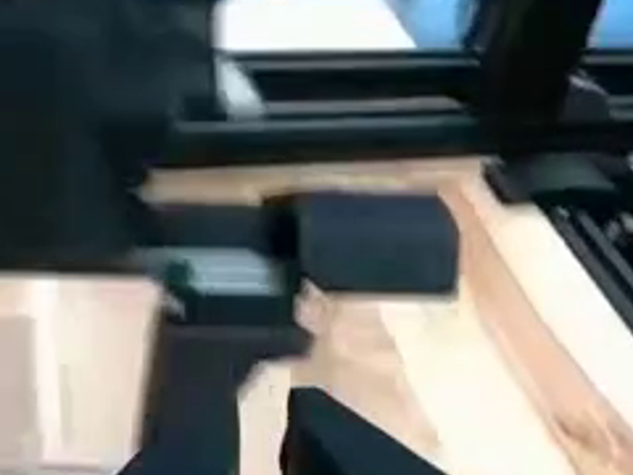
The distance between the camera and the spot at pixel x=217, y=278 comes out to 174 millimetres.
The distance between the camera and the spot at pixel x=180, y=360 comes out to 174 millimetres.
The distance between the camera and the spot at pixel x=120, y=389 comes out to 296 millimetres.
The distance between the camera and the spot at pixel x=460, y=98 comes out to 492 millimetres.
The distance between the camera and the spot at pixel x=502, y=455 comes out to 295 millimetres.
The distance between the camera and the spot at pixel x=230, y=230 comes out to 185 millimetres.
